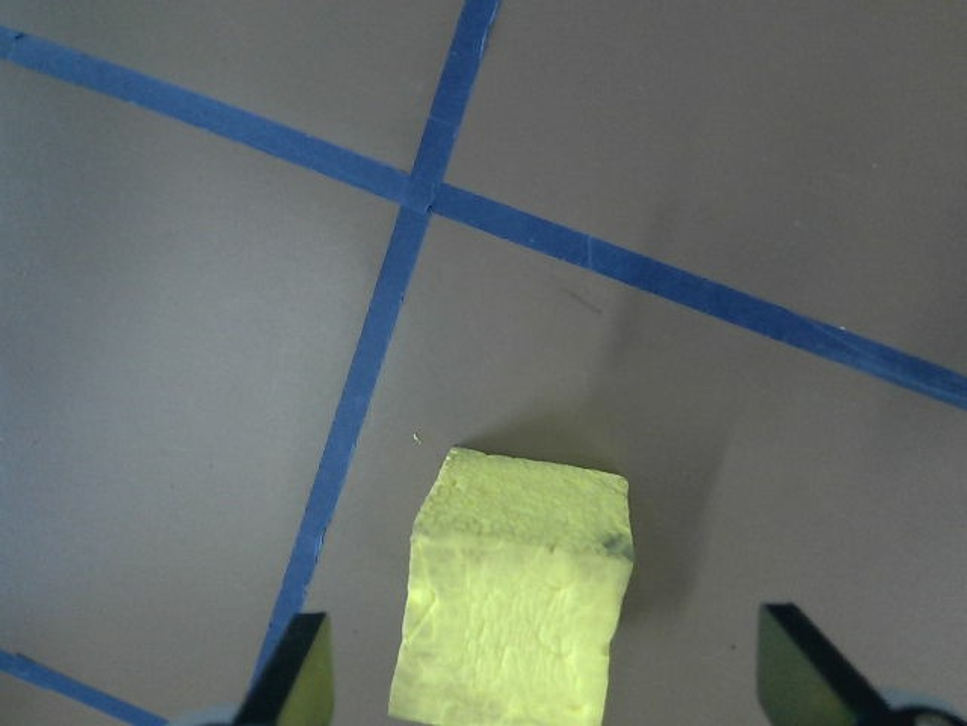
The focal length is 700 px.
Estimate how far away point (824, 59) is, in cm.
19.3
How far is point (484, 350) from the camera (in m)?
0.227
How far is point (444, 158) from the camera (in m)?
0.214
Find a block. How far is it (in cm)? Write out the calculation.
Pixel: (515, 604)
Opposite edges: (408, 581), (618, 614)
Size in the image = sqrt((618 - 408)**2 + (614 - 581)**2) = 213 px
Physical size ~ 5.5 cm
Distance = focal length * physical size / size in the image = 700 * 5.5 / 213 = 18.1 cm
